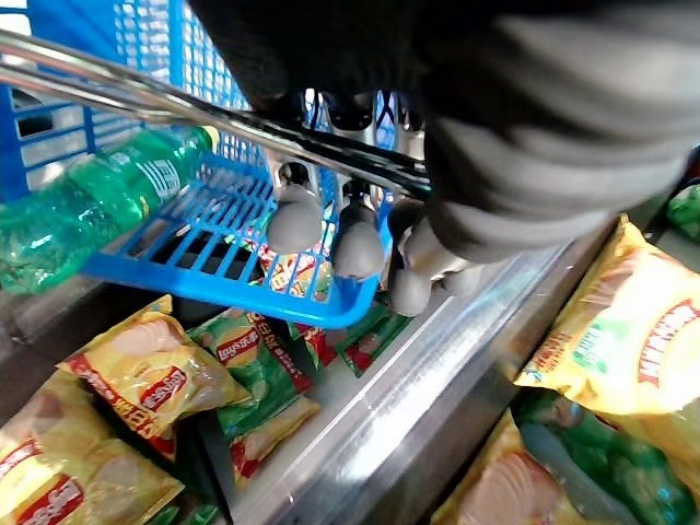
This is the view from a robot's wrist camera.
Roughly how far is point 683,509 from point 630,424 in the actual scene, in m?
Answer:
0.083 m.
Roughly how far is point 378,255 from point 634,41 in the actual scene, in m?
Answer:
0.083 m.
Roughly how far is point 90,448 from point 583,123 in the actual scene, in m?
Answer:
0.541 m.
